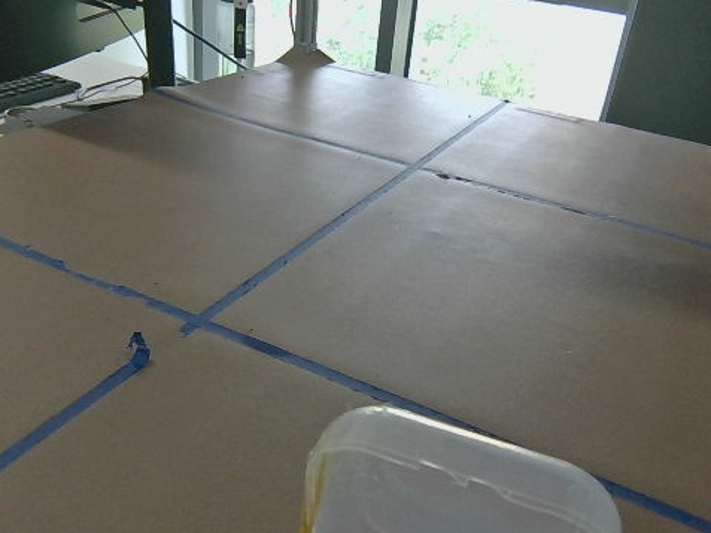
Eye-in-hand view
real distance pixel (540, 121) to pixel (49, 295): 30.9 in
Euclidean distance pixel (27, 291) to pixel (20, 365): 3.6 in
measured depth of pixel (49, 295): 20.3 in
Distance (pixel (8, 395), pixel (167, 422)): 3.8 in
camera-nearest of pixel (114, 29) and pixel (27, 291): Pixel (27, 291)
